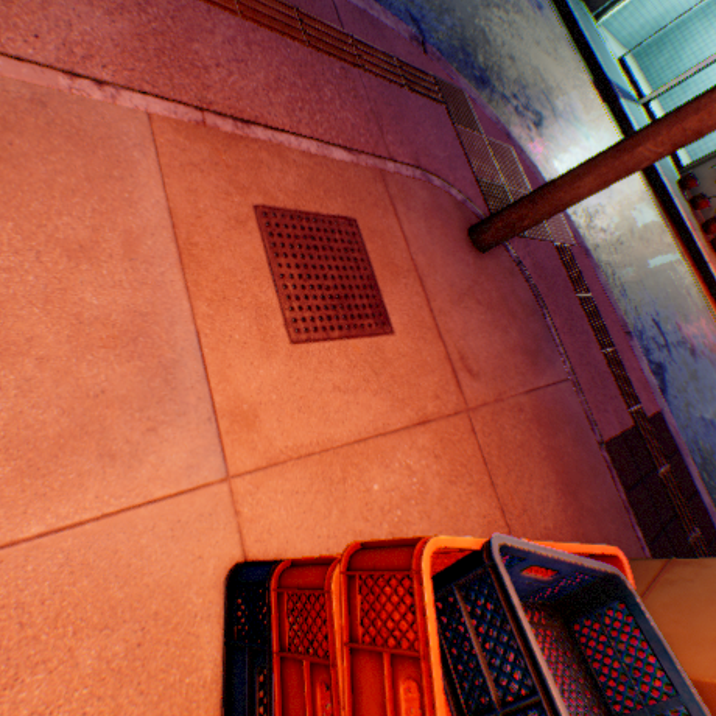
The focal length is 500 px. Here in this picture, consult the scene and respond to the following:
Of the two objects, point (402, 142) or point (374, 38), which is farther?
point (374, 38)

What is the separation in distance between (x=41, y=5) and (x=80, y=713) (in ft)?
7.61

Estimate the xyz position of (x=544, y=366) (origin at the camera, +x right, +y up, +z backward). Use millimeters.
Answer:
(1241, -36, -3579)

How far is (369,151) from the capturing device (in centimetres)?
295

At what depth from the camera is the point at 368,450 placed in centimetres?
217

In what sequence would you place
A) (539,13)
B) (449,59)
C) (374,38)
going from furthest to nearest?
(539,13) > (449,59) > (374,38)

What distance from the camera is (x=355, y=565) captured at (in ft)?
4.05

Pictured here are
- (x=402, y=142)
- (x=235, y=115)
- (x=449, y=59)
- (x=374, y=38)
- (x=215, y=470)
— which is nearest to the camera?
(x=215, y=470)

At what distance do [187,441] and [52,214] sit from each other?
0.87m

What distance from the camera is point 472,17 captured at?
6109 millimetres

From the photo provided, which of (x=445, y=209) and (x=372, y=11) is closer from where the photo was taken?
(x=445, y=209)

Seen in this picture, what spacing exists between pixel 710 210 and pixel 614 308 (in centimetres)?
790

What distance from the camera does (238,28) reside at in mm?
2459

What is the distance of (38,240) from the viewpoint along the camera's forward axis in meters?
1.44

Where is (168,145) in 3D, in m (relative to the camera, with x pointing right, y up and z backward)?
(-0.78, 0.88, -1.91)

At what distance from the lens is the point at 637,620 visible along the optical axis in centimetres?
151

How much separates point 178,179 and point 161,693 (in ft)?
5.57

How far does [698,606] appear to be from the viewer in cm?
208

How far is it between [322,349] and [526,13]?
9.00 m

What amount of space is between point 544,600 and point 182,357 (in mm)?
1340

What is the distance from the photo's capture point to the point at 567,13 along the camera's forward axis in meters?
10.1

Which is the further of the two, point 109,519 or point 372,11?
point 372,11

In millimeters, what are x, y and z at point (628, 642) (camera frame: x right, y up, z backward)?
(707, -746, -1513)
